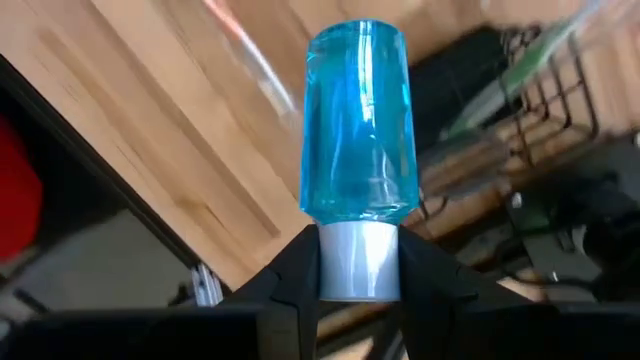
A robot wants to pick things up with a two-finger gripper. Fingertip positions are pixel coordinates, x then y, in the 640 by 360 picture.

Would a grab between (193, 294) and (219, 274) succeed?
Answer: Yes

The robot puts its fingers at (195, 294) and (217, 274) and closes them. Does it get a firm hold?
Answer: Yes

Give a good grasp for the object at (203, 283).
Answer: [[193, 294], [219, 275]]

